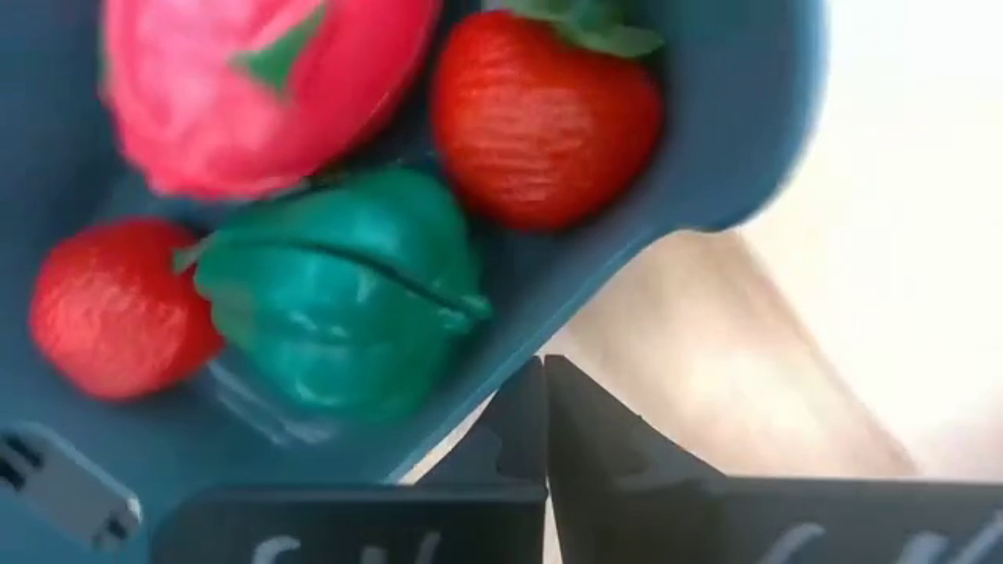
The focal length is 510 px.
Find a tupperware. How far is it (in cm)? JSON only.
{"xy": [688, 141], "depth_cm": 10.5}
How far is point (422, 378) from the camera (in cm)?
11.6
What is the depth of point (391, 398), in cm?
11.3
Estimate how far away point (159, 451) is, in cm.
14.3
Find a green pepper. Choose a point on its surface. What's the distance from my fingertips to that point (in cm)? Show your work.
Where the fingertips would meet: pixel (547, 370), depth ≈ 10.9 cm
Green pepper: pixel (339, 298), depth ≈ 10.1 cm
Forward = object depth - fingertip depth = 10.1 - 10.9 = -0.8 cm
Right of the fingertips ≈ -4.2 cm
Down from the fingertips ≈ -1.6 cm
Straight-line distance = sqrt(forward^2 + right^2 + down^2) = sqrt((-0.8)^2 + (-4.2)^2 + (-1.6)^2) = 4.6 cm
